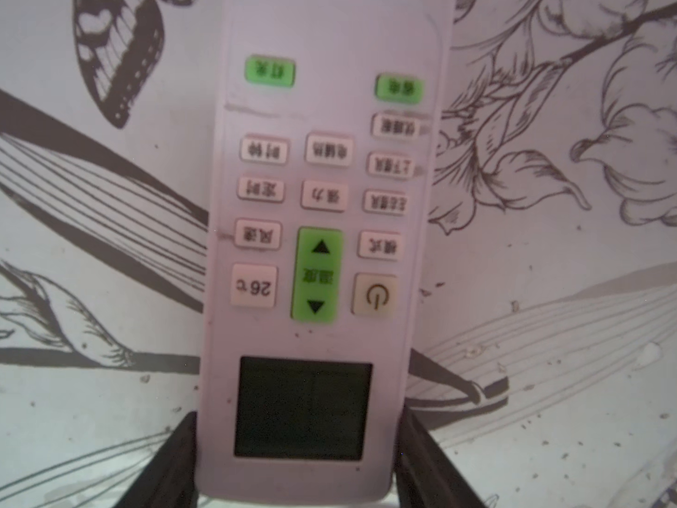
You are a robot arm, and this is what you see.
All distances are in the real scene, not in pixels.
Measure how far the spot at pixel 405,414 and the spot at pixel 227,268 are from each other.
6.1 cm
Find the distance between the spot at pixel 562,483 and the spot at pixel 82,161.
18.5 cm
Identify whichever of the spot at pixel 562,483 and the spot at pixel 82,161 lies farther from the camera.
the spot at pixel 562,483
